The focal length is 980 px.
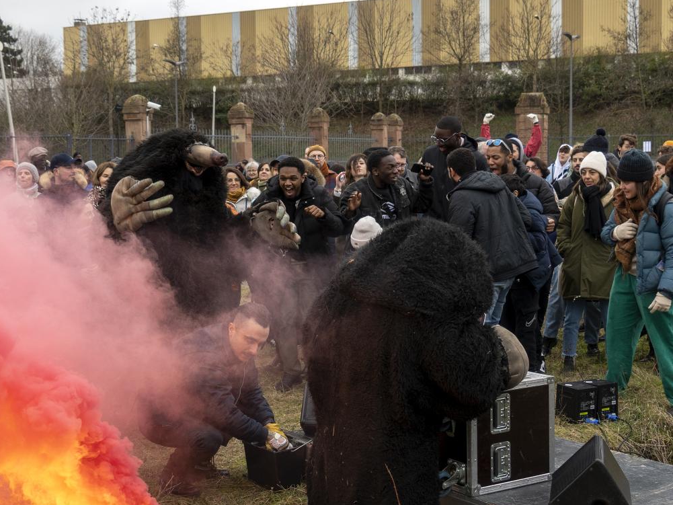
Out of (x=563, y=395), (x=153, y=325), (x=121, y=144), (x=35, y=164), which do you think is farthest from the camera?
(x=121, y=144)

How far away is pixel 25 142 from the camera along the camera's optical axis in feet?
78.3

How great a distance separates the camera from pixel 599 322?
9995 mm

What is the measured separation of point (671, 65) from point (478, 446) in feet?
140

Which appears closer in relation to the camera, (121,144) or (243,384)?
(243,384)

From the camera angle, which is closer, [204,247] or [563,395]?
[204,247]

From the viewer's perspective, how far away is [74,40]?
133ft

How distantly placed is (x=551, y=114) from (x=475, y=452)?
4210 centimetres

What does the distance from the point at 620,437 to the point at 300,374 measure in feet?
9.96

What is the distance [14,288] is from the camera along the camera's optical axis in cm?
556

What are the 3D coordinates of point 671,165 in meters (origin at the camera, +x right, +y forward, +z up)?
(2.90, 8.53, 0.76)

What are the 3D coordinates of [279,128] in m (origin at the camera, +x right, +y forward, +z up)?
(-2.29, 38.85, 4.93)

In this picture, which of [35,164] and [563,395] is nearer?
[563,395]

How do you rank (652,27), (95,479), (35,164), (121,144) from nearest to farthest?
(95,479) < (35,164) < (121,144) < (652,27)

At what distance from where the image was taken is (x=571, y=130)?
33826 millimetres

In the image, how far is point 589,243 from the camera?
9.22m

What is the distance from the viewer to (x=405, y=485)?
16.3 ft

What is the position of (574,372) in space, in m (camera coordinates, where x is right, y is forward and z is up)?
(2.25, 9.37, -1.13)

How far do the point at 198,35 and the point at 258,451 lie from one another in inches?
2048

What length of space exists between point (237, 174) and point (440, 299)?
717cm

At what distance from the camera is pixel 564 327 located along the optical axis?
9528mm

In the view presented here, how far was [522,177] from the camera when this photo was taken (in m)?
9.31

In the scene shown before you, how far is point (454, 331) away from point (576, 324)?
16.3 ft
